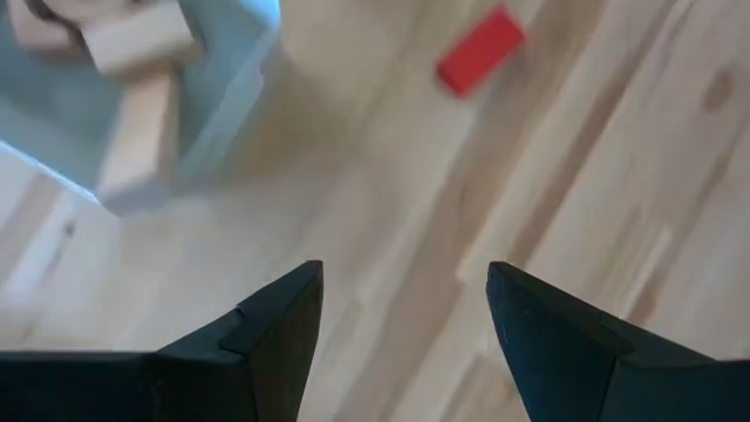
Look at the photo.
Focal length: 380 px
How far away along the pointing direction is the red block near (x=493, y=40) from the gripper fingertips, in cm? 19.3 cm
Give the horizontal offset in the image from the fingertips to the red block near (x=493, y=40). Use cm. right 7.0 cm
Q: how far are the fingertips from the plain wood block near (x=144, y=39), in cm? 23.7 cm
